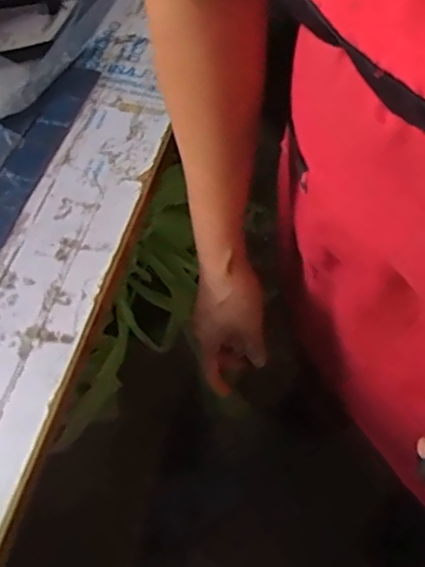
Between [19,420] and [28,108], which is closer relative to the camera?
[19,420]

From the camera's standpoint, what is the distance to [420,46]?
19.8 cm

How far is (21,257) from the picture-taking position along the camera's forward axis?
0.490 meters

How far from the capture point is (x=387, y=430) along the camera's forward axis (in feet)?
1.895

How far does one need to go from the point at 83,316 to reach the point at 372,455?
0.759 m

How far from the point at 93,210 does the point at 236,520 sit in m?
0.681

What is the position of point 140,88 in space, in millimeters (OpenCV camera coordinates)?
(-70, -189, 595)

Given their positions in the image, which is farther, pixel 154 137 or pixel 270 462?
pixel 270 462

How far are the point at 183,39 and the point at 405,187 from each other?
18.3cm

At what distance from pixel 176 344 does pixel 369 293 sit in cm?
65.6

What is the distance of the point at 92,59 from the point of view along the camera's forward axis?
2.020 ft

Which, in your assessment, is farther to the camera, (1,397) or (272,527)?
(272,527)

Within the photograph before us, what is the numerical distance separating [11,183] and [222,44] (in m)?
0.227

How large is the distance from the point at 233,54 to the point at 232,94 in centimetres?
2.9

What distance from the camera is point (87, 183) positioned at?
1.742 feet

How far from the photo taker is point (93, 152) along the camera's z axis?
549 mm

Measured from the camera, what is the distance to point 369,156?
1.069ft

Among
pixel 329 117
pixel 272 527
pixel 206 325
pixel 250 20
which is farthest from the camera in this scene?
pixel 272 527

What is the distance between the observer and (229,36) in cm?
40.3

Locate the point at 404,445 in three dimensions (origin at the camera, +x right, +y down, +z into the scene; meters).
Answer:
(0.170, 0.143, 0.568)

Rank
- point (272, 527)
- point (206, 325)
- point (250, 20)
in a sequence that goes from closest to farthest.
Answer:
point (250, 20) < point (206, 325) < point (272, 527)

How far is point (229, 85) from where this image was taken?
42.6 centimetres

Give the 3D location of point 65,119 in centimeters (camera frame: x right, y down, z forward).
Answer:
(-13.5, -15.0, 56.9)
